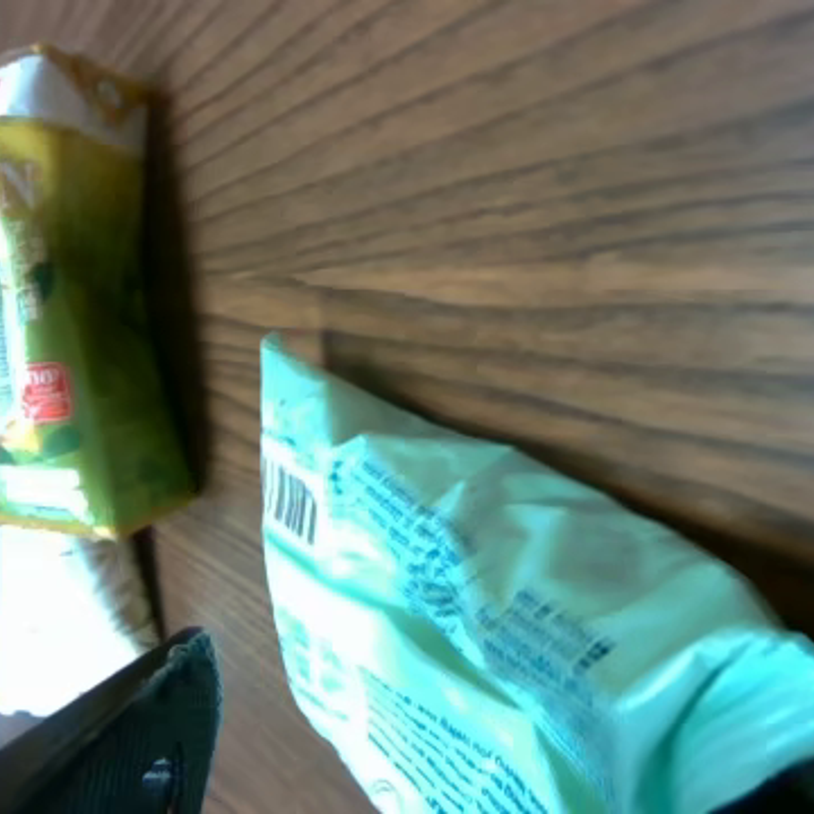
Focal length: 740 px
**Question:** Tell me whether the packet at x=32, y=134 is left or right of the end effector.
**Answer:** left

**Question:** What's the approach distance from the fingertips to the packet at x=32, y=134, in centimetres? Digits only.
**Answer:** 12

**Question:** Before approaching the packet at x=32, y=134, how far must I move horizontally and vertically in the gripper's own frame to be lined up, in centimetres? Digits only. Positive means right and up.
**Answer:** (-11, 6)

